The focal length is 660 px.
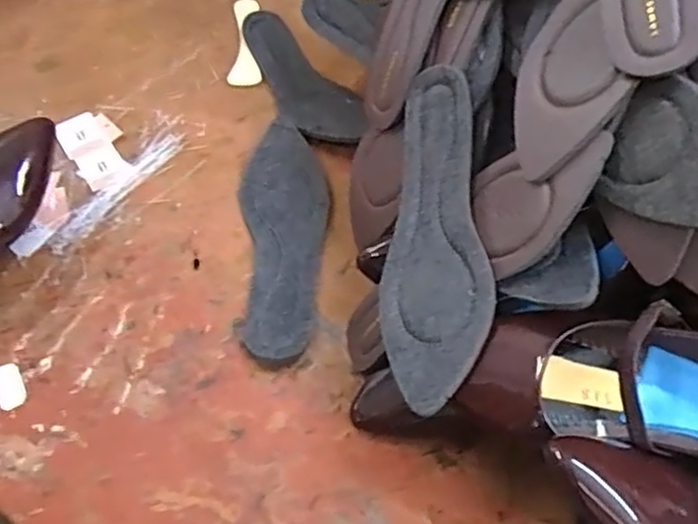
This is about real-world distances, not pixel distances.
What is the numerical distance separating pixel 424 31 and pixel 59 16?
53.1cm

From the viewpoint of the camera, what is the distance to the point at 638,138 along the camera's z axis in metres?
0.406

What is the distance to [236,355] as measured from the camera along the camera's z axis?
55.4cm

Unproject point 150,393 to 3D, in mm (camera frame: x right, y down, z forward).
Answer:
(-161, 106, 533)

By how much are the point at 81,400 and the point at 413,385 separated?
0.283 meters

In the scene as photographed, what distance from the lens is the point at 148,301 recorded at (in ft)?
1.894

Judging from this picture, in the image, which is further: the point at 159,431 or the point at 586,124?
the point at 159,431

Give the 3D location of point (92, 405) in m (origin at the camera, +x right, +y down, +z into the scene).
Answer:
(-0.207, 0.115, 0.530)

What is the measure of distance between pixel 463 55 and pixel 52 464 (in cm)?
44.2

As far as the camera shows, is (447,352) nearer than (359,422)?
Yes

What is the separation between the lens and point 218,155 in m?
0.674

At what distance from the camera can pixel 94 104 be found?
0.718 metres

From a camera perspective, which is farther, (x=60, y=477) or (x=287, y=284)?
(x=287, y=284)

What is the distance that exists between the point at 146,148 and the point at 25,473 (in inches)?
12.96

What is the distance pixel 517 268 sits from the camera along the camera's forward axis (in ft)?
1.441

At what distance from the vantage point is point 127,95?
2.382ft

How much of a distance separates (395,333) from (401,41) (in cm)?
23.6

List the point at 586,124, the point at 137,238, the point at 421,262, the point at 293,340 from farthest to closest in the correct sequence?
the point at 137,238, the point at 293,340, the point at 421,262, the point at 586,124

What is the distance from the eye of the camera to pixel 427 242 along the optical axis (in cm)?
48.0

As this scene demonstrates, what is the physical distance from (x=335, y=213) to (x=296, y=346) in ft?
0.471

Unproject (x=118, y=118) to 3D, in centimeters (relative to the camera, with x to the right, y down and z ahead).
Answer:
(-24.7, -15.4, 70.7)

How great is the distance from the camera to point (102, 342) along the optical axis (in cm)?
56.0

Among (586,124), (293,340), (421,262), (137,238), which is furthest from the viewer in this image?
(137,238)
